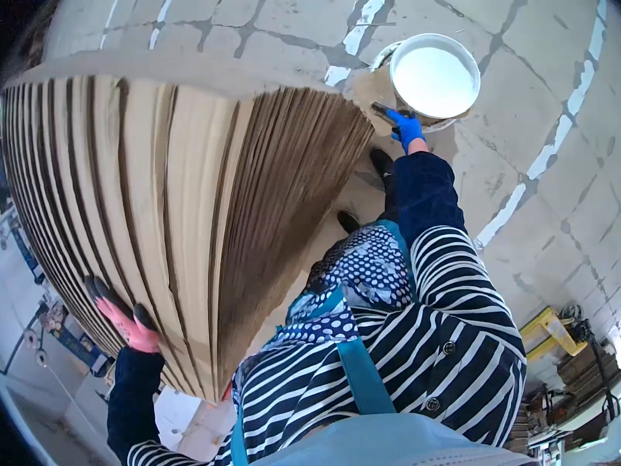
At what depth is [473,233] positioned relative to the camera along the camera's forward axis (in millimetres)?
1062

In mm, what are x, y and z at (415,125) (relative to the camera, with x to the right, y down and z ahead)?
(251, -266, 501)

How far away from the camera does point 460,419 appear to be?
0.373 feet

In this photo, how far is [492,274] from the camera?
1.151 m

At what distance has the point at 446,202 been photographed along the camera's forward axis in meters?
0.343

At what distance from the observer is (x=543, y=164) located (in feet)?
2.297

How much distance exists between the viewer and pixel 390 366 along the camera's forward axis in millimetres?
184

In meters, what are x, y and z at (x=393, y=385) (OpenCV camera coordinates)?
(0.068, 0.130, 0.164)

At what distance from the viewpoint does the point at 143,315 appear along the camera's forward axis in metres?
0.281

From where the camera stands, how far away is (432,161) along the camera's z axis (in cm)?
38.3

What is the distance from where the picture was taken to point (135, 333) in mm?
277
